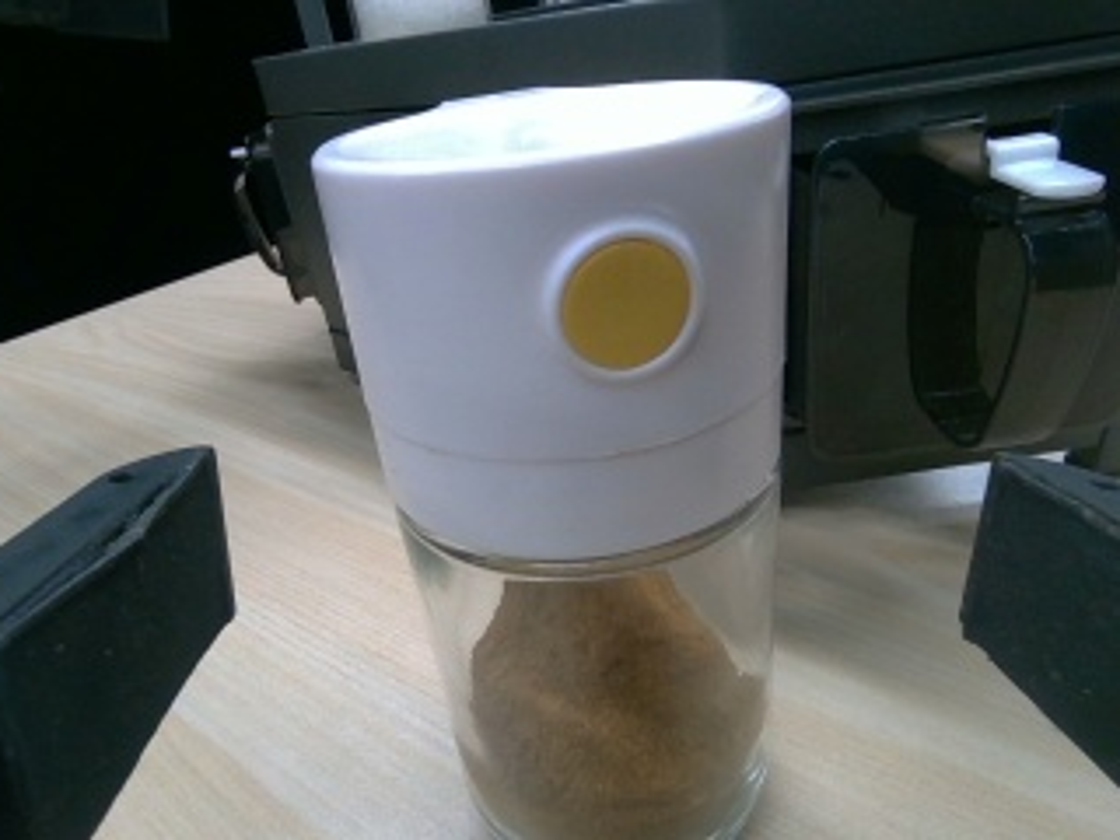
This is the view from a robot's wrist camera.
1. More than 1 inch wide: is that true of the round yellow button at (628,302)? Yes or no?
No
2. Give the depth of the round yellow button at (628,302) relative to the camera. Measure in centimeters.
Approximately 7.9 centimeters
